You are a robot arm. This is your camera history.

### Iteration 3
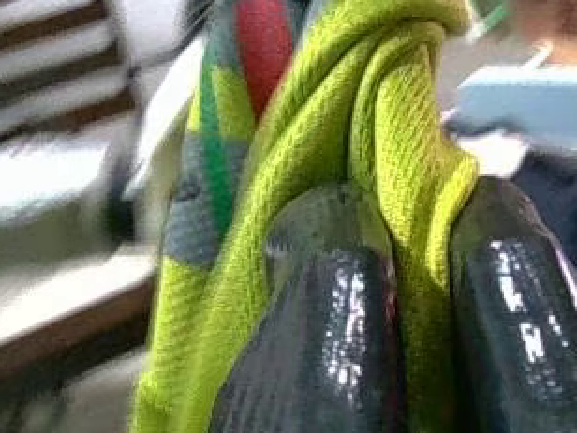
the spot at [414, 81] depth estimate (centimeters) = 9.1
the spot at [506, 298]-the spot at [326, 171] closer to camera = spot at [506, 298]

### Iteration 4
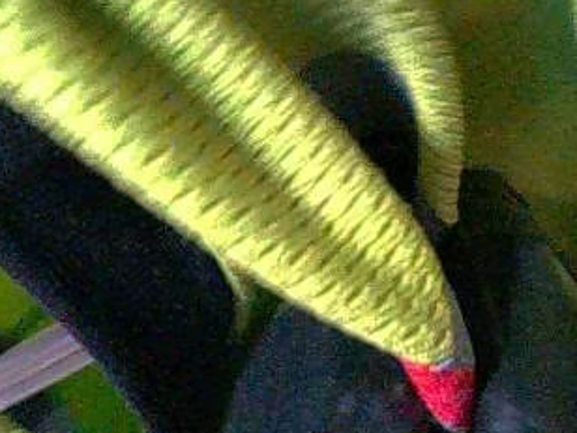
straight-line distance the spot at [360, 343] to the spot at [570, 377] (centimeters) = 1.6
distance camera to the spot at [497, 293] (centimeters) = 6.1
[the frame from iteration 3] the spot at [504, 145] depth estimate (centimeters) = 66.8
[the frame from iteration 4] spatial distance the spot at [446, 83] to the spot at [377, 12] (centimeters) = 0.8
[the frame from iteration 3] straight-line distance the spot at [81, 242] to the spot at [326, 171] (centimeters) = 30.7
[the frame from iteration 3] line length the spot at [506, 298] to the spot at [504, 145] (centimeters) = 63.1
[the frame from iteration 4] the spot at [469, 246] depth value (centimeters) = 6.4
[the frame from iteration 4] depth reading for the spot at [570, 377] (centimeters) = 5.7
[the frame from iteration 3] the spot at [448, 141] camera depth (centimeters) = 9.2
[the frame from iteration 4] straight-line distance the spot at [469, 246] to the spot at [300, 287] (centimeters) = 1.5
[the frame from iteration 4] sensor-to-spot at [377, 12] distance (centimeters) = 5.9
